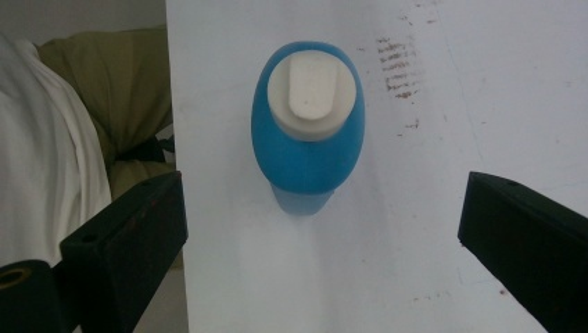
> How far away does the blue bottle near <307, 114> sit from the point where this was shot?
0.098 m
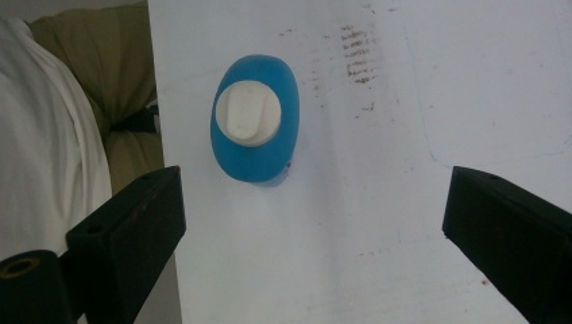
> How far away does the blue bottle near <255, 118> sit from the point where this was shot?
0.137 m
